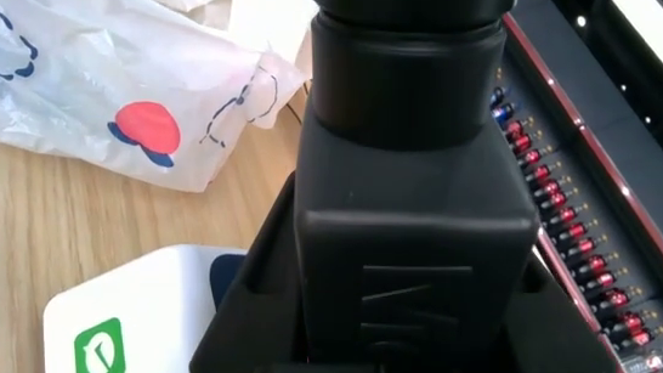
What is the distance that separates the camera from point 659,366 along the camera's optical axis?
4.768ft

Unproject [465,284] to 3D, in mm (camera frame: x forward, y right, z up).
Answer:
(62, 22, -16)

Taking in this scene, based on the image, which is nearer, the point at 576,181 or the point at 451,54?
the point at 451,54

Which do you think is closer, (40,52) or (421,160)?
(421,160)

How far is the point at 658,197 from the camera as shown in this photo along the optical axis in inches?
63.35

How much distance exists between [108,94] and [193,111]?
0.035m

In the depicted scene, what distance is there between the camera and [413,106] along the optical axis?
2.50 inches

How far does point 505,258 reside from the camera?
0.192ft

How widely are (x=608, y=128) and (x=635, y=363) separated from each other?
997 millimetres

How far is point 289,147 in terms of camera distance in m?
0.443

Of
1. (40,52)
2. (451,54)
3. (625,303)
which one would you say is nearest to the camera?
(451,54)

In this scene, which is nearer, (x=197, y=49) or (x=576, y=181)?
(x=197, y=49)

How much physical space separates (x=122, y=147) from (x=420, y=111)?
0.498ft

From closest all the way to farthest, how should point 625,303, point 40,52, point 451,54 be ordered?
point 451,54 < point 40,52 < point 625,303

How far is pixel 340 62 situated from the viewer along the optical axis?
6.3 centimetres

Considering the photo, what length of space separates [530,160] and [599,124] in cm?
34.5

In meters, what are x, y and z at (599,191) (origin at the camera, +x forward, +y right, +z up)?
(1.683, 1.184, -0.021)

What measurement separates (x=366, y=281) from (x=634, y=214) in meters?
1.944

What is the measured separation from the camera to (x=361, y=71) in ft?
0.204

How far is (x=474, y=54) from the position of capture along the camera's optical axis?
0.198 feet

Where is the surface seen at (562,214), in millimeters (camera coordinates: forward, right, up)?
(1690, 1021, -123)

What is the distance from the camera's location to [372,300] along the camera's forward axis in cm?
6.5

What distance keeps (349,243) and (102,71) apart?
15.1 centimetres
